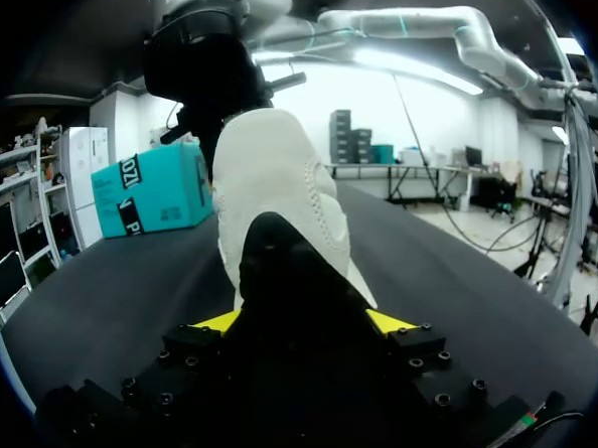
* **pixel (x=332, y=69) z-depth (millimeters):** 2600
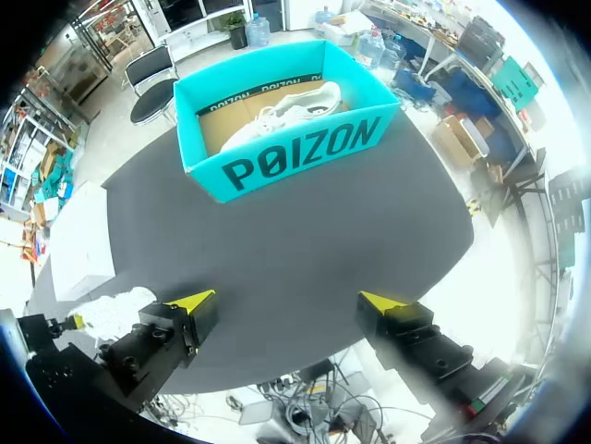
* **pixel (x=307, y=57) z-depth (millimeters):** 384
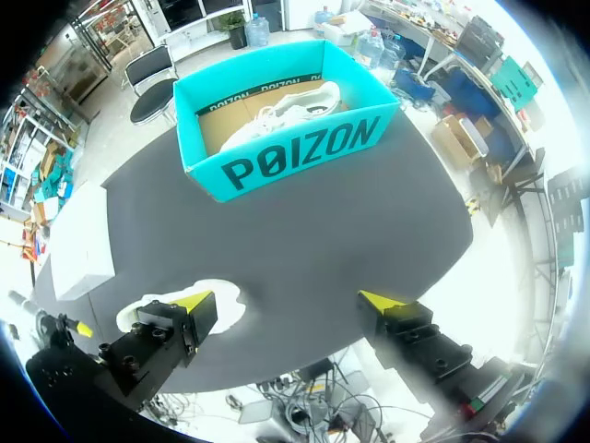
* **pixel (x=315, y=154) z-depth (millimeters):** 367
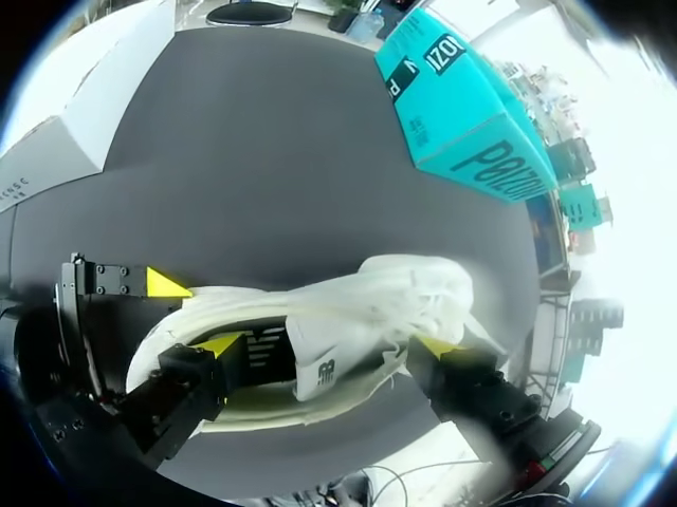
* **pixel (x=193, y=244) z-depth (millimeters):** 163
